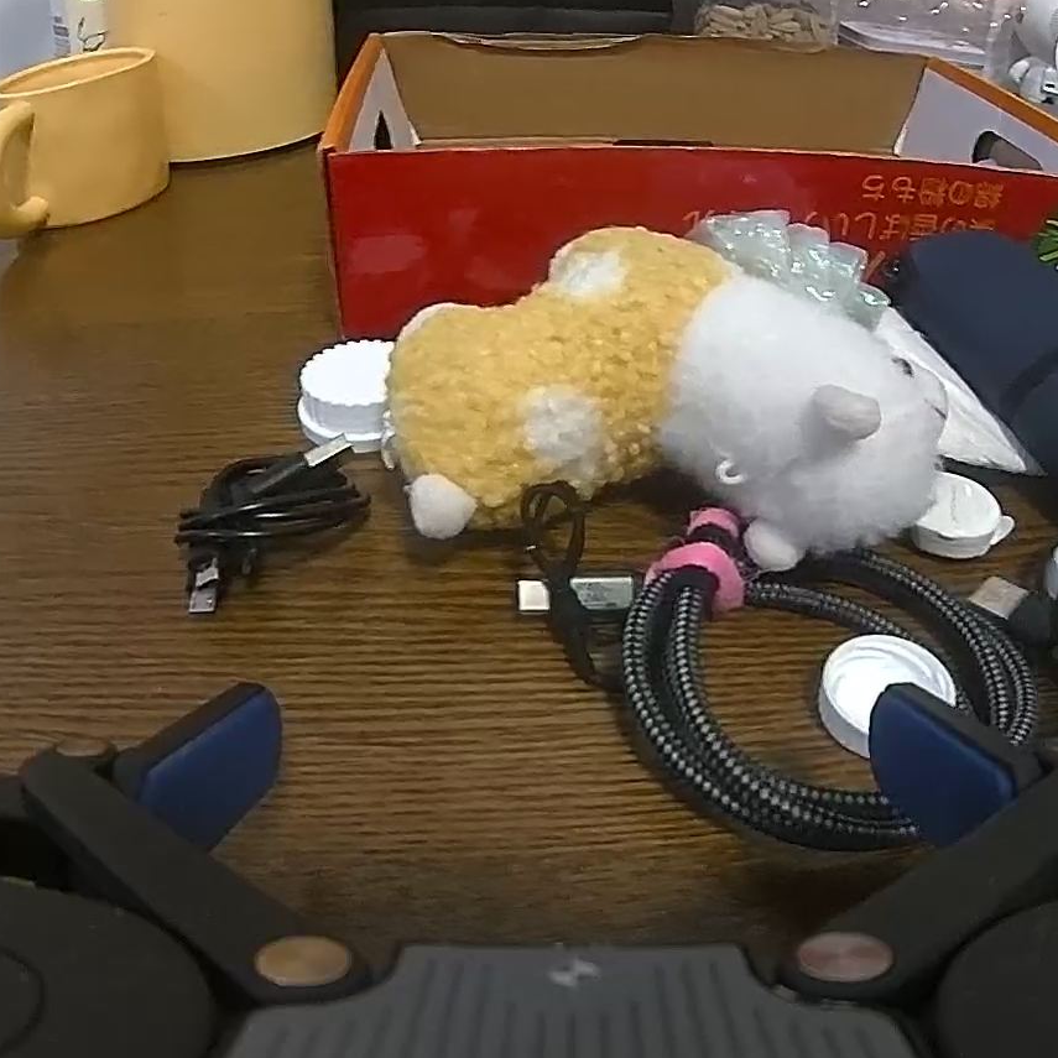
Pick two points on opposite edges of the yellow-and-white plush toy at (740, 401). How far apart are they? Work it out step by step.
Actual size: about 13.0 cm
Endpoints: (390, 369), (942, 420)
Size in the image = sqrt((942 - 390)^2 + (420 - 369)^2) = 554 px
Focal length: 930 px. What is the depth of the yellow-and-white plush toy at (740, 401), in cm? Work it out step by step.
Distance from the camera = focal length * actual size / size in the image = 930 * 13.0 / 554 = 21.8 cm
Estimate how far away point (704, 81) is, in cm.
48.8
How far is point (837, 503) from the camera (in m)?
0.20
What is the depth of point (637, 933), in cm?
15.1
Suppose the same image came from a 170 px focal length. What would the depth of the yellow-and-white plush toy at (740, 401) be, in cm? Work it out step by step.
Distance from the camera = focal length * actual size / size in the image = 170 * 13.0 / 554 = 4.0 cm
